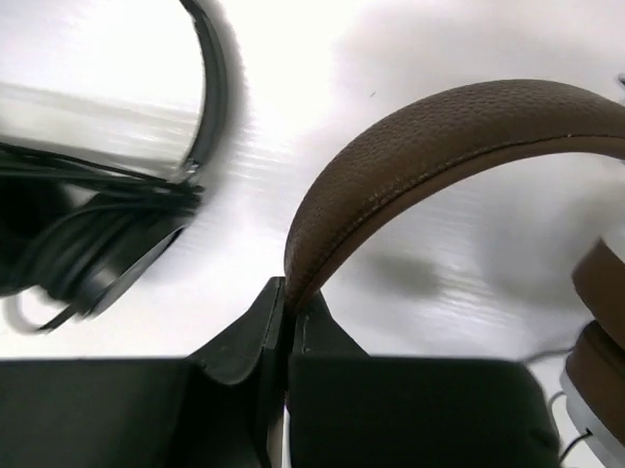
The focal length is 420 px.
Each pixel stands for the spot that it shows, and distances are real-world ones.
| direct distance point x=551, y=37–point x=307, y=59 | 11.0 cm. |
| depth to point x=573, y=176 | 20.8 cm. |
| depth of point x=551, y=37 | 18.7 cm. |
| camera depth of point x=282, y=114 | 20.6 cm. |
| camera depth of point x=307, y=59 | 19.7 cm. |
